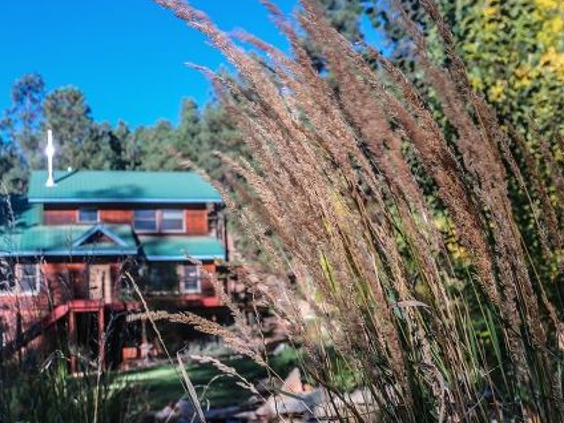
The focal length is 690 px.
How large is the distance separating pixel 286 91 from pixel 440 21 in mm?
436

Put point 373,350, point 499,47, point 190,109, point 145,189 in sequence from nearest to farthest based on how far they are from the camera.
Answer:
point 373,350 → point 499,47 → point 145,189 → point 190,109

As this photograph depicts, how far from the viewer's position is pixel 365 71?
1486 mm

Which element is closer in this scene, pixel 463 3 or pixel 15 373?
pixel 15 373

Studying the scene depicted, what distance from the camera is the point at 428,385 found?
1.46 meters

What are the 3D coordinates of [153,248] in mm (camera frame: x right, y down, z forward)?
(-4305, 1225, 22900)

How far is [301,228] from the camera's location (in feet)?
4.63

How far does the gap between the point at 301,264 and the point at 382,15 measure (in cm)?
485

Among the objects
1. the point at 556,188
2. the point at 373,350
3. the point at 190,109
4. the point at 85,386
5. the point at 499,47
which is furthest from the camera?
the point at 190,109

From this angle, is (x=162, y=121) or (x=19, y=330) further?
(x=162, y=121)

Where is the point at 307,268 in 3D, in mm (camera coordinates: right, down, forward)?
(52, 114, 1385)

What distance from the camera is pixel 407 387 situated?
1374mm

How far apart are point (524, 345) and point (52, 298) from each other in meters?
3.12

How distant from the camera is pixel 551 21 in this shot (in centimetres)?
928

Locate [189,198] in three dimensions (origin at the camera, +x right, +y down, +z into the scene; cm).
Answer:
(-319, -44, 2357)

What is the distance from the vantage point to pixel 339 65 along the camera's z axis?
144 cm

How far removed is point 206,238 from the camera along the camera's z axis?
23838 mm

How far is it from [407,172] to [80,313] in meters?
17.1

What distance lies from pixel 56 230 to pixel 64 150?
26029 millimetres

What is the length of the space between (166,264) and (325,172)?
841 inches

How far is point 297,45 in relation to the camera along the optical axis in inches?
62.4

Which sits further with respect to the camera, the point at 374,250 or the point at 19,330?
the point at 19,330

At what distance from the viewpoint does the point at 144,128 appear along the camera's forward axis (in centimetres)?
5302
